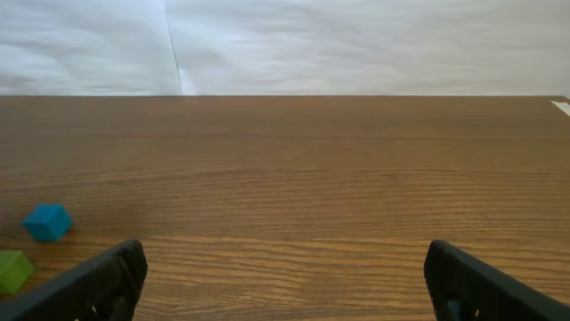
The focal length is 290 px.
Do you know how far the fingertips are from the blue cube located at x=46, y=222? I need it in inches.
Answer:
12.3in.
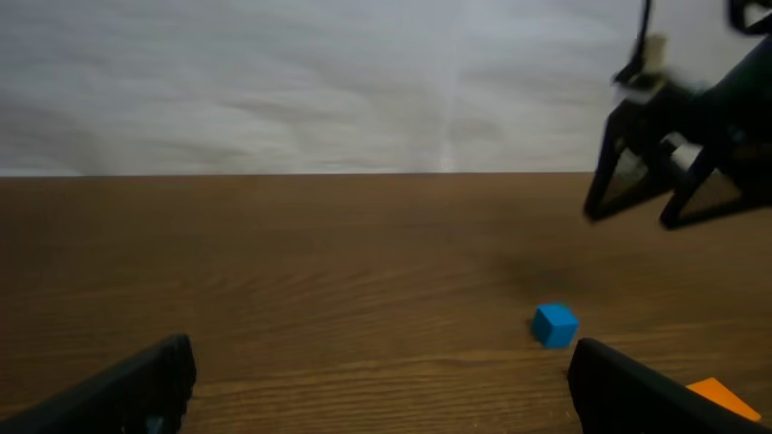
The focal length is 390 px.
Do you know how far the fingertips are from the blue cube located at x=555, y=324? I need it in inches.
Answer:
11.4in.
